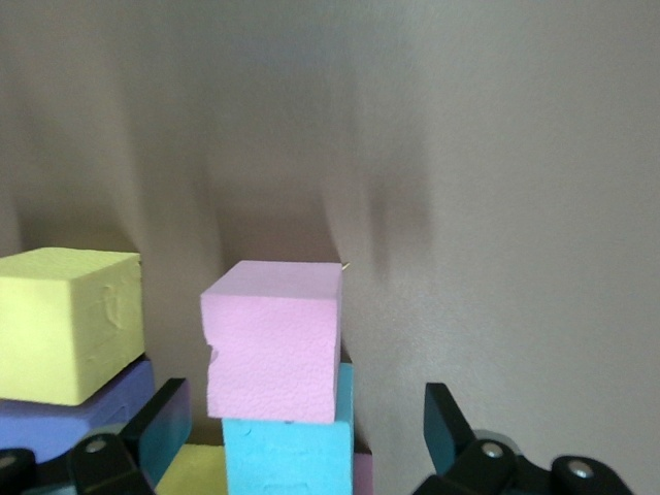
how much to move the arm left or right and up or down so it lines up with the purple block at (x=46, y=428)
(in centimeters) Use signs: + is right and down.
(-12.9, 2.6)

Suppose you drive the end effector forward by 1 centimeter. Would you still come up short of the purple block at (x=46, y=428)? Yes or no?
Yes.

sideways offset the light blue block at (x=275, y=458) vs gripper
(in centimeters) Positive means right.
-1.7

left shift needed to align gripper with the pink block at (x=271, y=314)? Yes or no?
Yes.

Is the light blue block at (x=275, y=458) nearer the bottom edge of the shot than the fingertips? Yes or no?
Yes.

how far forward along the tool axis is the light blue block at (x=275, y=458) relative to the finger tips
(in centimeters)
1.9

